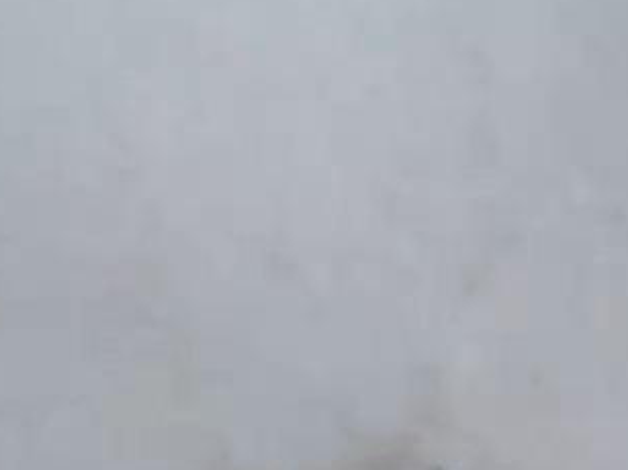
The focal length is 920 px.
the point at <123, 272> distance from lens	14 centimetres
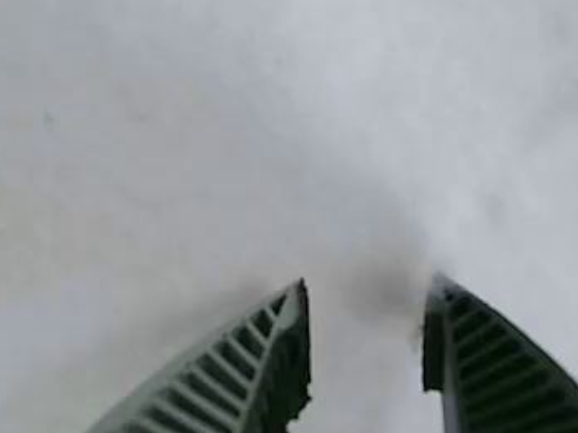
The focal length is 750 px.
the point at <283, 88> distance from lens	14 centimetres
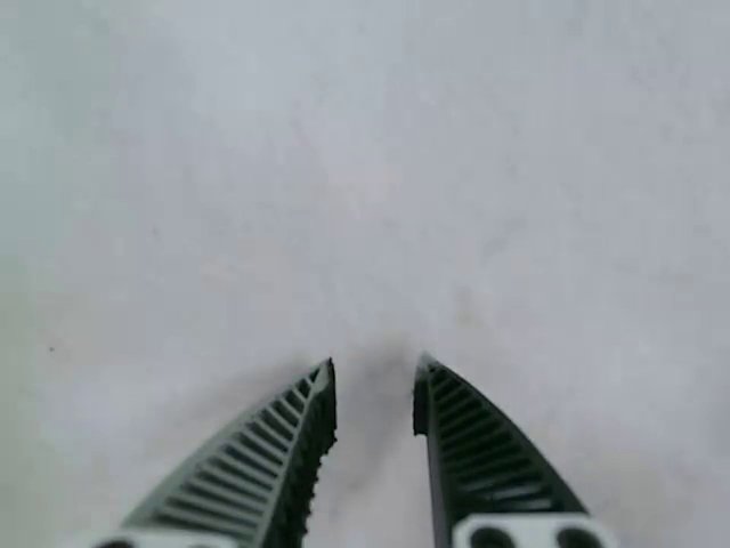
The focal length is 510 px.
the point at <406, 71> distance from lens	14 centimetres
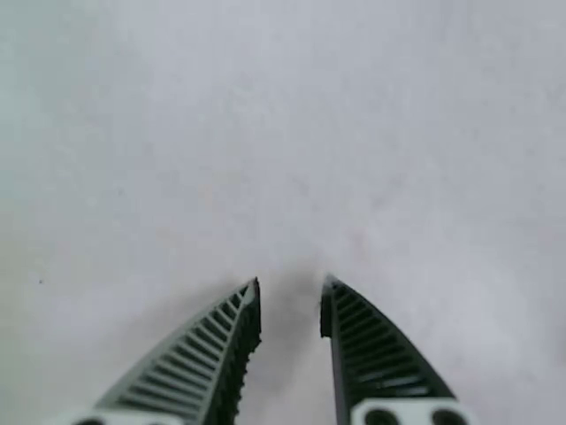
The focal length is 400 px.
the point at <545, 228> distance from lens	14 centimetres
